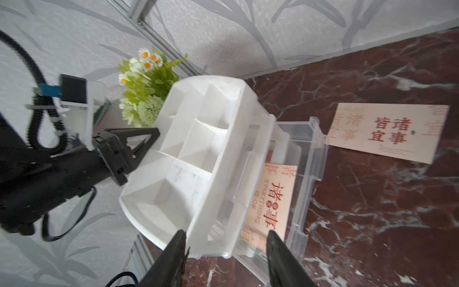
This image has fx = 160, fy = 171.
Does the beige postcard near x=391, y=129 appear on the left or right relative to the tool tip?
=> Right
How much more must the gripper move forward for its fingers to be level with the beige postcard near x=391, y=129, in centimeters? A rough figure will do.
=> 20 cm
